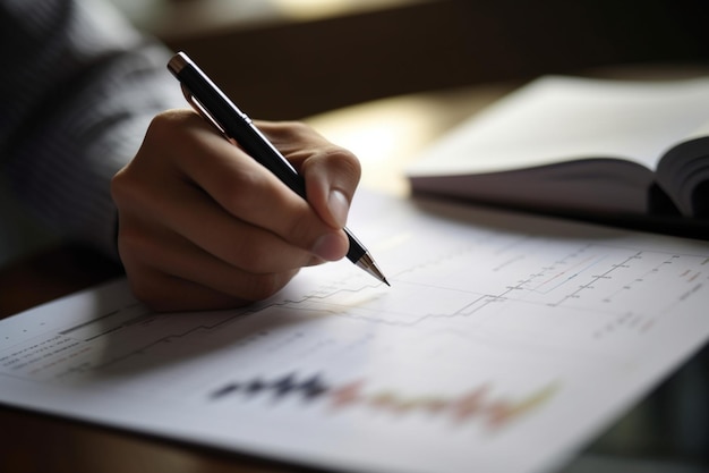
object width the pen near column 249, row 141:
0.009 meters
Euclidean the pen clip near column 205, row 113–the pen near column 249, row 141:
0.027 meters
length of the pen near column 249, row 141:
0.131 meters
